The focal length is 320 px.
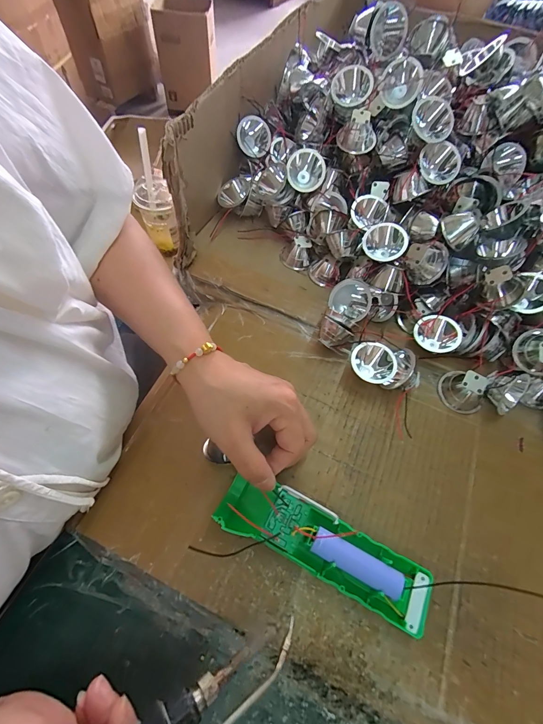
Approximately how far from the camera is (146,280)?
25.2 centimetres

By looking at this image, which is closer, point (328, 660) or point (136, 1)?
point (328, 660)

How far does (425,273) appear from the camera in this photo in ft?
1.048

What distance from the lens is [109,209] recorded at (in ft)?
0.823

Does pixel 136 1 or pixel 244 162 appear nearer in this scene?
pixel 244 162

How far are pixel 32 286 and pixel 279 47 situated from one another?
0.394 meters

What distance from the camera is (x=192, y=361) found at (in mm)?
234

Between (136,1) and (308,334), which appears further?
(136,1)

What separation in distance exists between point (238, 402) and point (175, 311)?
0.284 feet

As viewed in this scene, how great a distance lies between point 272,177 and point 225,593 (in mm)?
397

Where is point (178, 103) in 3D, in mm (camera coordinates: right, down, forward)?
(-412, -1139, 1422)

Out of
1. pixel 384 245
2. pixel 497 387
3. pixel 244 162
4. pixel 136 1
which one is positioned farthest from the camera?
pixel 136 1

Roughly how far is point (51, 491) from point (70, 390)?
0.060 m

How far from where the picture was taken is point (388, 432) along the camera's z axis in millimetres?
300

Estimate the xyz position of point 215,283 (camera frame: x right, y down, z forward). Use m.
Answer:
(-0.063, -0.089, 0.363)

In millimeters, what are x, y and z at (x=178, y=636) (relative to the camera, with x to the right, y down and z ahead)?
(-65, 192, 227)

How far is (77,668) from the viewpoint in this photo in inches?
8.29

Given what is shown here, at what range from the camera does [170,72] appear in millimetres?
1312

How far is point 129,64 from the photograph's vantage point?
1.322m

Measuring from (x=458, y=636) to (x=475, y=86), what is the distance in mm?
482

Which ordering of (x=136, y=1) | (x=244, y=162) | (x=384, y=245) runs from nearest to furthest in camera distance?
1. (x=384, y=245)
2. (x=244, y=162)
3. (x=136, y=1)

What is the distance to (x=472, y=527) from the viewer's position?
0.853 feet

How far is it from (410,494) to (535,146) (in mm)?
352
